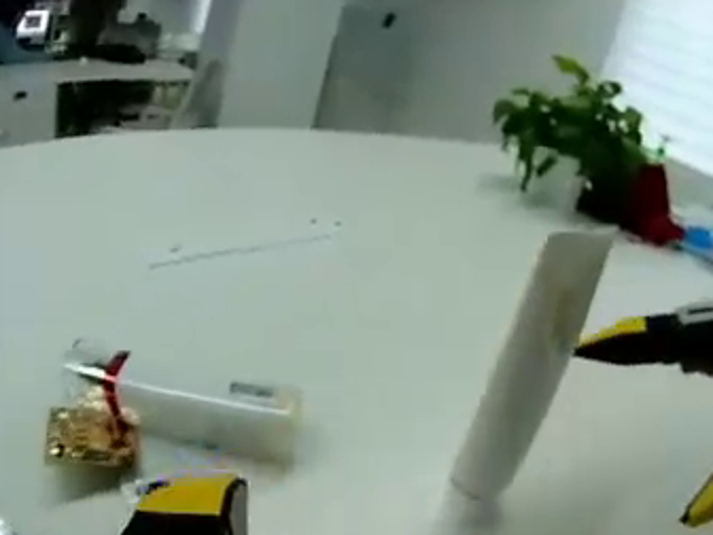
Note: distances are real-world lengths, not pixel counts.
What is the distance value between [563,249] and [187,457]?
0.246 meters

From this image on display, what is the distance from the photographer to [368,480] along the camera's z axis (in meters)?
0.262

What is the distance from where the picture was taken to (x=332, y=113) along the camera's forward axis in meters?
3.866

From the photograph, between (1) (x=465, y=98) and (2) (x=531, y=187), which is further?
(1) (x=465, y=98)

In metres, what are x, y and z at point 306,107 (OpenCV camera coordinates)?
(-0.394, -1.099, 3.024)

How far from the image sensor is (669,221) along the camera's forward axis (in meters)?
0.886

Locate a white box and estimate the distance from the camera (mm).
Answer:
[206, 410], 253 mm

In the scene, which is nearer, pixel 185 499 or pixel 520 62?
pixel 185 499

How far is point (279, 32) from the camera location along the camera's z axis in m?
2.606

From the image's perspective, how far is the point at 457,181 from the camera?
98.9 centimetres

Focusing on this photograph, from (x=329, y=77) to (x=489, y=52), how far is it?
5.425 ft

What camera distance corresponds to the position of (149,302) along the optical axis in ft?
1.289

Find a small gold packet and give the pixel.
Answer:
(88,436)

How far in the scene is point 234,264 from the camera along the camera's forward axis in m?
0.484

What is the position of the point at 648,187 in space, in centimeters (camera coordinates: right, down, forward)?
(68.8, -20.2, 90.9)

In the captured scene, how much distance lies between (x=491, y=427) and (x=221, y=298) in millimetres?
298

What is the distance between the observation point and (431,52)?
9.782 ft
